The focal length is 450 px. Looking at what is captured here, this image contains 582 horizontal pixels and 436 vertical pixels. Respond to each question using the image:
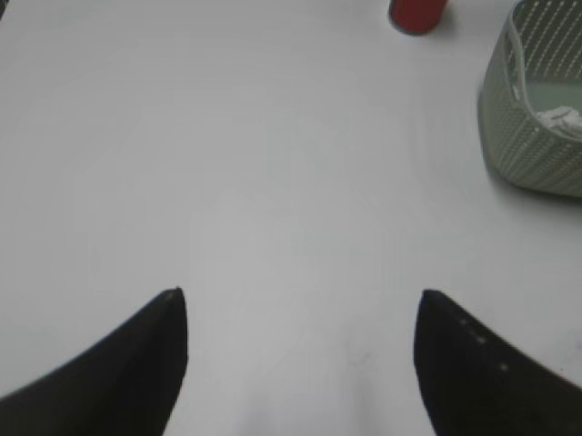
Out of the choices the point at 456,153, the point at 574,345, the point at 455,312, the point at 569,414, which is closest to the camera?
the point at 569,414

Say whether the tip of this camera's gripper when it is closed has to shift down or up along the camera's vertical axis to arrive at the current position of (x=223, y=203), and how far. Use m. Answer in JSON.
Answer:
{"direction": "up", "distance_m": 0.035}

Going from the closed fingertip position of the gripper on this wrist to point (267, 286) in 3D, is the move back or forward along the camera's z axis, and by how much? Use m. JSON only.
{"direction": "forward", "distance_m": 0.217}

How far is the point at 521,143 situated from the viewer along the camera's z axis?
1.078ft

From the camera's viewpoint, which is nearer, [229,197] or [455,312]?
[455,312]

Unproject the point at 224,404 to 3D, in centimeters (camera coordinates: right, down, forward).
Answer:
(-4.5, 13.5, 30.1)

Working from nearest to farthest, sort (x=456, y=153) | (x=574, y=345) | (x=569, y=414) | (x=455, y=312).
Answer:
(x=569, y=414)
(x=455, y=312)
(x=574, y=345)
(x=456, y=153)

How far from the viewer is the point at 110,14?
0.458 meters

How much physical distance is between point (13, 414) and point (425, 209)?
0.339 m

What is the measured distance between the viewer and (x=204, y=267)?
0.342m

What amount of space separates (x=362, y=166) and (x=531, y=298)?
0.164m

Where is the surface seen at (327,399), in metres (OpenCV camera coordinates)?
(0.025, 0.133, 0.304)

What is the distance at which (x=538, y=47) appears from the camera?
0.407 metres

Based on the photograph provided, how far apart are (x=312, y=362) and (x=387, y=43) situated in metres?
0.314

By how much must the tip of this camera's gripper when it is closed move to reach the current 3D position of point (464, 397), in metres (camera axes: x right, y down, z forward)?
(0.032, 0.004, -0.030)

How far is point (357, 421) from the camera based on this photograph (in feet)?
0.980

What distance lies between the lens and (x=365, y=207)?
367mm

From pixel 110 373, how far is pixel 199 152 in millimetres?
322

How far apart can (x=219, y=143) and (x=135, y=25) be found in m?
0.167

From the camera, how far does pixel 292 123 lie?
40.3cm

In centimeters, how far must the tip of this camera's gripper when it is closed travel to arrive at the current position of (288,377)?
20.8

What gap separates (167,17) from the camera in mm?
458

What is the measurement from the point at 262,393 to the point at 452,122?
11.04 inches

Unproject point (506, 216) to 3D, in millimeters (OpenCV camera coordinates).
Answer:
(175, 11, 366)

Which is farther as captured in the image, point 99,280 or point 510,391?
point 99,280

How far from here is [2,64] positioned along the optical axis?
426 millimetres
